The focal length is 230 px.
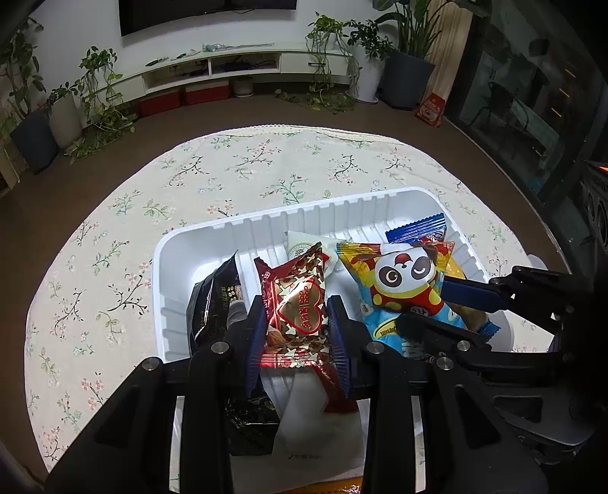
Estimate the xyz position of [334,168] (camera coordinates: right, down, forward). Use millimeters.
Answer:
(46, -95, 276)

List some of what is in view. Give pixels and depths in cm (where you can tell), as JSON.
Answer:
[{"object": "red-and-gold heart packet", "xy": [300, 308], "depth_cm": 11.8}, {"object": "orange packet", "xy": [334, 486]}, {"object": "white packet", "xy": [304, 247]}, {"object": "blue-and-yellow panda packet", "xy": [403, 281], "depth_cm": 12.8}, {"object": "white ribbed tray", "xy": [342, 213], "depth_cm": 20.8}, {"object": "black packet", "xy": [213, 300], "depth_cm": 13.6}]

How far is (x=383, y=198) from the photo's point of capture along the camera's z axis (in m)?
0.214

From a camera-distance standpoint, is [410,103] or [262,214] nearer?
[262,214]

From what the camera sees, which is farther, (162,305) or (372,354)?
(162,305)

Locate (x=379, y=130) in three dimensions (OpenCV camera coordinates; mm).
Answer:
(564, -786, 1408)

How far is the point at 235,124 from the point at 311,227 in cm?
133.9

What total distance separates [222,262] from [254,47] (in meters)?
1.789

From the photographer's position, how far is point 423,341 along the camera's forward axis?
110 mm

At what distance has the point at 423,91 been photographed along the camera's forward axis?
1636mm

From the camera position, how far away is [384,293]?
0.433 feet

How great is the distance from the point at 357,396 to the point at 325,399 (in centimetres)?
8.8

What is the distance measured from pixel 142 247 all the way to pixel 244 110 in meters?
1.526

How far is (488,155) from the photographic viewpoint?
1.621 meters

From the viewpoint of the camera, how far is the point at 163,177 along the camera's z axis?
249 mm

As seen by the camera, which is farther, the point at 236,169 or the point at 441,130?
the point at 441,130

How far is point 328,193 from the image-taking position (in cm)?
24.9

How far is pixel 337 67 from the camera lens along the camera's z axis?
1403mm
